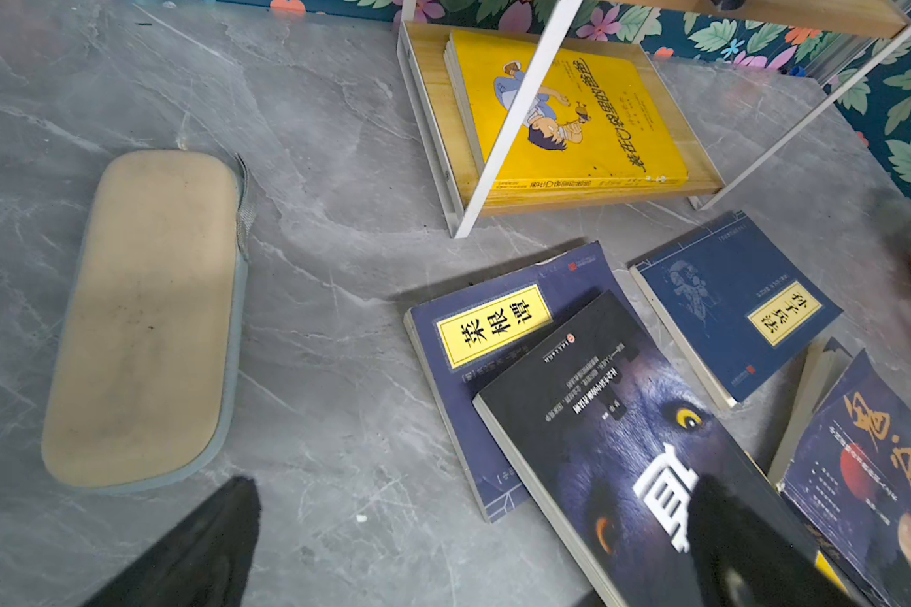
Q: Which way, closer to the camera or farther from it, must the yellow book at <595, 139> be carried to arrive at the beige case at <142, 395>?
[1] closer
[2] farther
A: [1]
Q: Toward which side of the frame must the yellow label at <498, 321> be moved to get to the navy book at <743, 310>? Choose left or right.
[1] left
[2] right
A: [2]
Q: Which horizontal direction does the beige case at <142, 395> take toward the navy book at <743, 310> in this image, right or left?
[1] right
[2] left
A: [1]
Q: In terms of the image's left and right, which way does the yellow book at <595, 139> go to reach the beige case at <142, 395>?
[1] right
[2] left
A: [2]
